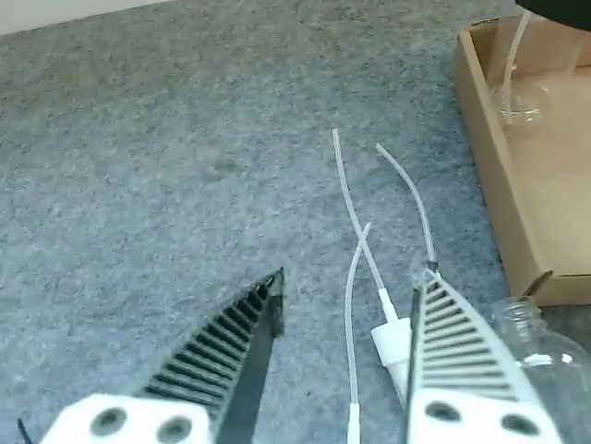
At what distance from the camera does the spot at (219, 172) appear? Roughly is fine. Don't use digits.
Twenty-seven centimetres
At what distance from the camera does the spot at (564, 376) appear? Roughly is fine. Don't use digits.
Eighteen centimetres
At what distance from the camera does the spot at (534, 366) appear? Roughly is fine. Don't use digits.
Eighteen centimetres
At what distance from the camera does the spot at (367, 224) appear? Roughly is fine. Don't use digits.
Twenty-three centimetres
